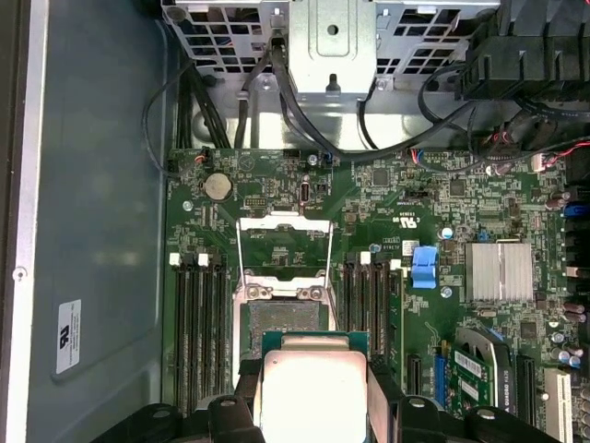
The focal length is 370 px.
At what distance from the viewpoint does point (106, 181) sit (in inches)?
7.52

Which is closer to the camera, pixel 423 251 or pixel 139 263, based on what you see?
pixel 139 263

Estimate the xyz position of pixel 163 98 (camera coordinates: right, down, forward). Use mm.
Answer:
(-96, -94, 271)

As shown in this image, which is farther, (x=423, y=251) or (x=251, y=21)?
(x=423, y=251)

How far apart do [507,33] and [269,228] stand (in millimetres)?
192

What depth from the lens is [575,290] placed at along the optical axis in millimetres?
267

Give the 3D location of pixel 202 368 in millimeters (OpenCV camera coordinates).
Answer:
(-66, 105, 266)

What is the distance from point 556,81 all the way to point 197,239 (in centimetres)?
25.0

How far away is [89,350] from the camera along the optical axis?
179 millimetres

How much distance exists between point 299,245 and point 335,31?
0.143m

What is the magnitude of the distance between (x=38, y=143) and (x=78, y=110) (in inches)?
1.57

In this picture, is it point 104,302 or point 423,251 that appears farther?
point 423,251

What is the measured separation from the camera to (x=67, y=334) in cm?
16.2

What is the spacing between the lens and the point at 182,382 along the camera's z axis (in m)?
0.266

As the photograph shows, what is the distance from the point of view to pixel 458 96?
23.1cm

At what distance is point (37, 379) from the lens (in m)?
0.140

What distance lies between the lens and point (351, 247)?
27.4cm
